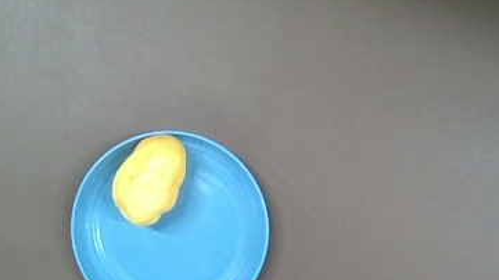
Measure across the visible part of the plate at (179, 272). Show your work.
True size ≈ 19.8 cm
Edge pixels: (71, 228), (268, 228)
Size in pixels = 268 − 71 = 197 px
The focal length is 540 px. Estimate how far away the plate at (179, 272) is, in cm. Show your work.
Distance = focal length × true size ÷ size in pixels = 540 × 19.8 ÷ 197 = 54.3 cm
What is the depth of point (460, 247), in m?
0.562
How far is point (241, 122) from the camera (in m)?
0.550
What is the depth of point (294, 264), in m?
0.561
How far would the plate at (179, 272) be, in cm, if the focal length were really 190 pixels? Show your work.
Distance = focal length × true size ÷ size in pixels = 190 × 19.8 ÷ 197 = 19.1 cm
